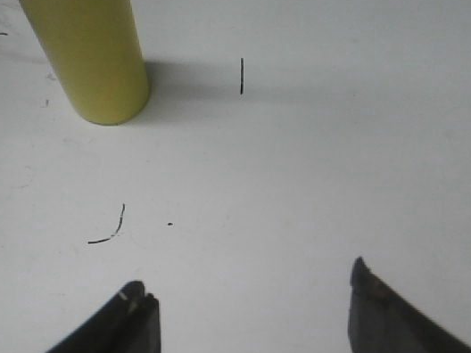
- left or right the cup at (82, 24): left
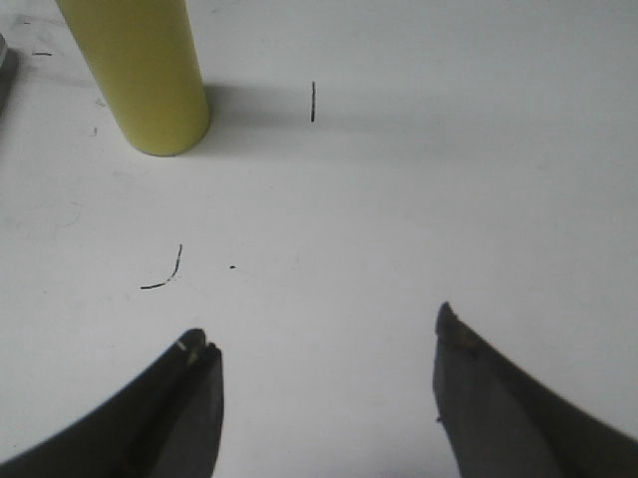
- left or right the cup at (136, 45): left
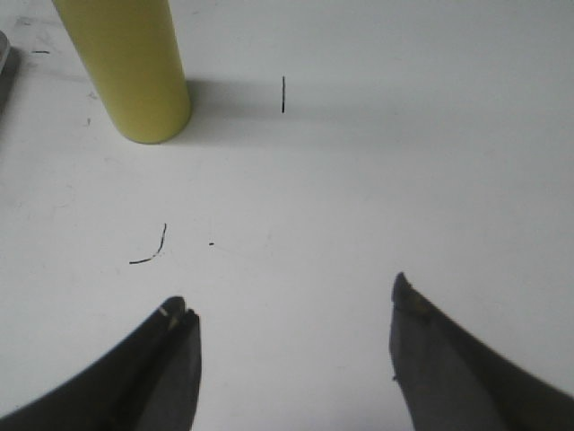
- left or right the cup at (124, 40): left
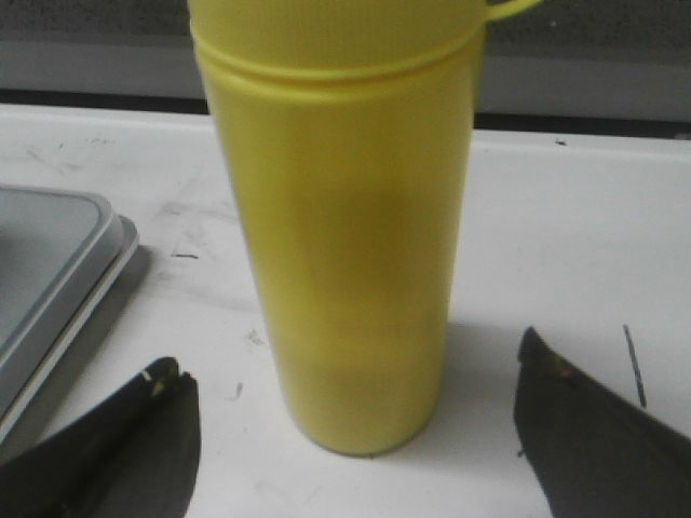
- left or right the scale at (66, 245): left
